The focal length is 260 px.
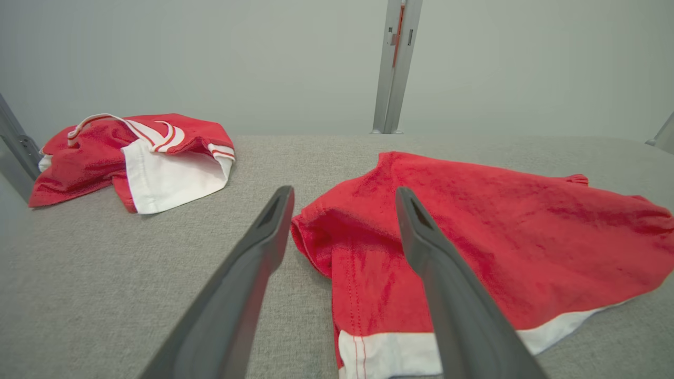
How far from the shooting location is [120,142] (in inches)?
11.57

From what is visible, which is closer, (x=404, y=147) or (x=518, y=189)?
(x=518, y=189)

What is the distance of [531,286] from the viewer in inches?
7.04

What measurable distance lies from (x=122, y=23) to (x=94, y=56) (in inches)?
4.49

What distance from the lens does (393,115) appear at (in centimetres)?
73.6

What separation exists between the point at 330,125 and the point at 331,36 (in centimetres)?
22.3

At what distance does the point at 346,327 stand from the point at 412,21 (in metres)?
0.662

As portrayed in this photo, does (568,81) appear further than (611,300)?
Yes

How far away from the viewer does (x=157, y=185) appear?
0.268m

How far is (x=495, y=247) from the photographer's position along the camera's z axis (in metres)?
0.190

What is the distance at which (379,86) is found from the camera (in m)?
0.683

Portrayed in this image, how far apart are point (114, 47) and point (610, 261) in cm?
90.0

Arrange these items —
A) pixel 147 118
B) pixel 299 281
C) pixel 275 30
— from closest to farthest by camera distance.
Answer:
pixel 299 281
pixel 147 118
pixel 275 30

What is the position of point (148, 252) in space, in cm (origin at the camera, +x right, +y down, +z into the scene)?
(-16.2, 6.2, 21.8)

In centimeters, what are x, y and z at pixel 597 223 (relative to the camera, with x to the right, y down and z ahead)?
(21.4, 3.6, 20.4)

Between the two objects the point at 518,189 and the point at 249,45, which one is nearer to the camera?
the point at 518,189

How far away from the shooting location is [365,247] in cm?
19.4

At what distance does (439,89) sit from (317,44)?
1.139ft

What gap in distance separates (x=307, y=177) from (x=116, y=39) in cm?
61.7

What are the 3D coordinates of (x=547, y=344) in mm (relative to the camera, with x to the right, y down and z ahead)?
(145, 114, 170)

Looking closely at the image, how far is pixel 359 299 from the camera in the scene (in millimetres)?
176

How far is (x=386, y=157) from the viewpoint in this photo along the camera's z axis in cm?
21.4

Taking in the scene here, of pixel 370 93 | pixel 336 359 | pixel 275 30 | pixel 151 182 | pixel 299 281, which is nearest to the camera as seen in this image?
pixel 336 359
